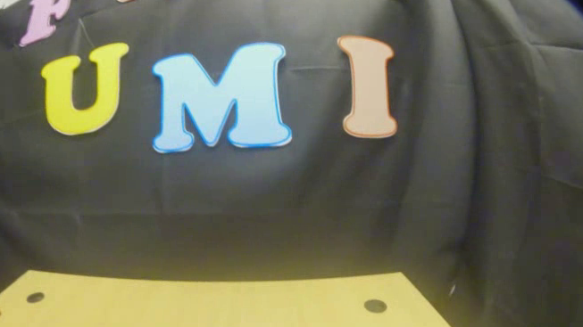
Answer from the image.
The distance from the camera to the point at (189, 18) is 599 mm.
The camera sees the point at (319, 97) at a depth of 651 mm.
The depth at the point at (145, 233) is 618 mm.
Relative to the camera, the point at (324, 43) sits at a depth of 642 mm.
The distance between the lens and the point at (194, 203) is 628 mm.
The picture puts the point at (276, 77) at a depth of 634 mm.
Along the camera's viewing axis, the point at (156, 77) is 601 mm out.
